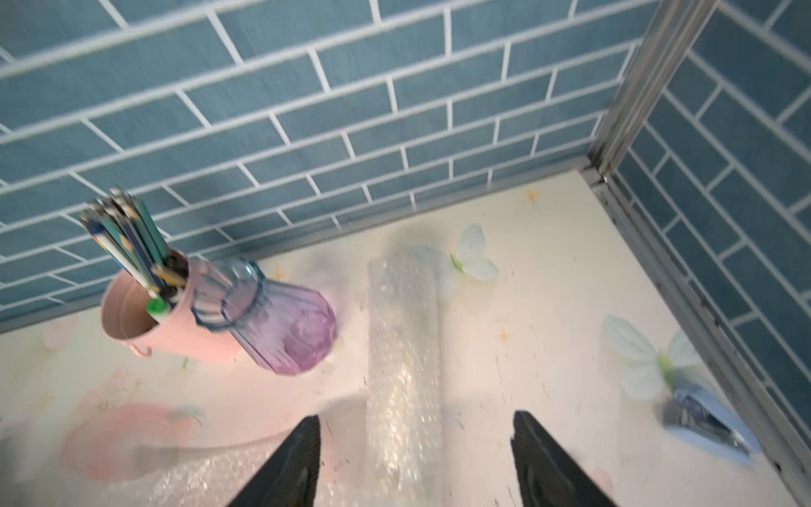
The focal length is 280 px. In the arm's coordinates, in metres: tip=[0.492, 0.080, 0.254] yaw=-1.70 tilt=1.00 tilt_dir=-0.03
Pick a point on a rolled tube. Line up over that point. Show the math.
Rolled tube: at (403, 351)
Going straight down, the gripper lands at: (444, 437)
Offset right in the picture ≈ -0.031 m
Offset up in the picture ≈ 0.063 m
Picture right, in the arm's axes = (cos(yaw), sin(yaw)) = (cos(-1.70), sin(-1.70)) = (-0.129, -0.992)
Picture up, in the arm's axes = (-sin(yaw), cos(yaw)) = (0.992, -0.129)
Move = offset right · picture right + offset up · picture up = -0.031 · (-0.129, -0.992) + 0.063 · (0.992, -0.129) = (0.066, 0.023) m
Target = tip + move = (0.492, 0.080) + (0.066, 0.023) = (0.558, 0.103) m
Length of the move = √(0.066² + 0.023²) = 0.070 m
Lined up already (within 0.02 m)? 0.070 ≥ 0.02, so no
